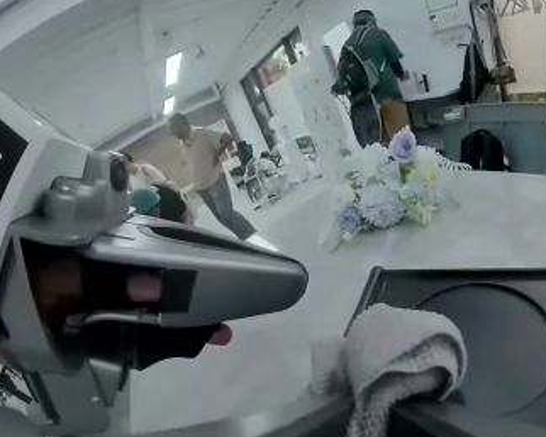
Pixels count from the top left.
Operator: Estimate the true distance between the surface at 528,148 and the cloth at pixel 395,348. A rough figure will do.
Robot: 205 centimeters or so.
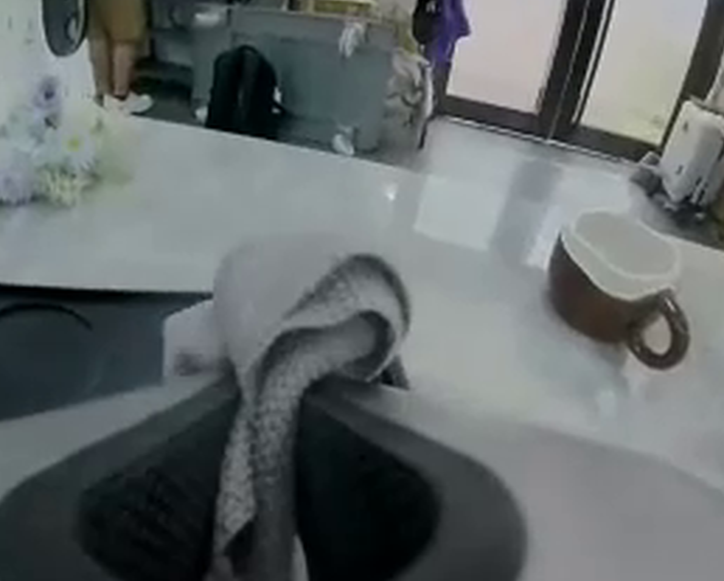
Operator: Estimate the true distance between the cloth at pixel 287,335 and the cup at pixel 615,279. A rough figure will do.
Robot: 28 centimeters or so.
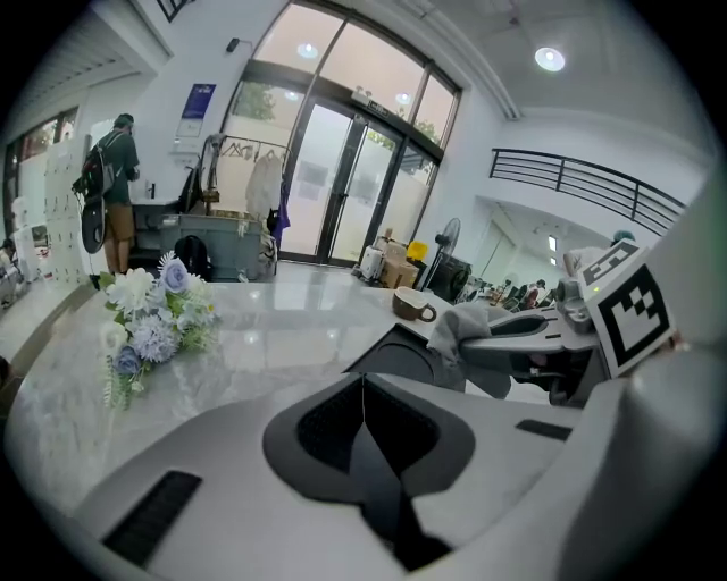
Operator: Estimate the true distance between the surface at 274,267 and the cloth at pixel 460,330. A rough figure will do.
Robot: 223 centimeters or so.
